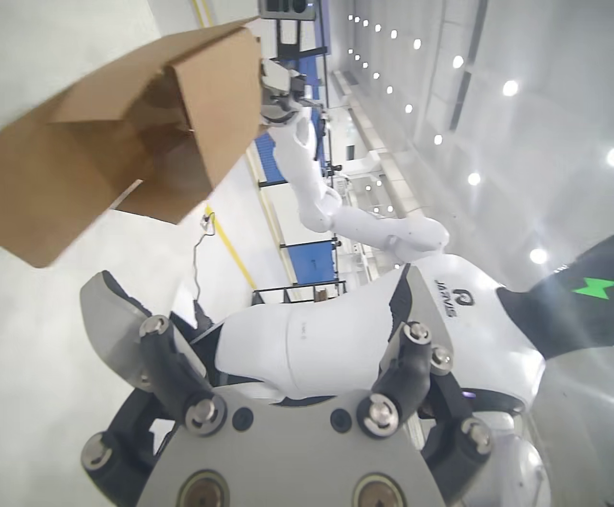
Query: How far away from the viewer does the point at x=200, y=199 sit? In centimetres, please. Tell me briefly.
Result: Approximately 16.5 centimeters.
Query: which is deeper the point at x=501, y=294 or the point at x=405, y=161
Tell me briefly.
Result: The point at x=405, y=161.
Query: Which would the camera see as farther away: the point at x=101, y=36 or the point at x=426, y=43? Answer in a sentence.
Result: I think the point at x=426, y=43.
Query: Is the point at x=345, y=355 more distant from the camera than 20 centimeters?
Result: Yes.
Query: What depth would a depth sensor at the camera report for the point at x=229, y=64? In centimetres, please. Answer in a sentence.
Result: Its depth is about 14.4 centimeters.
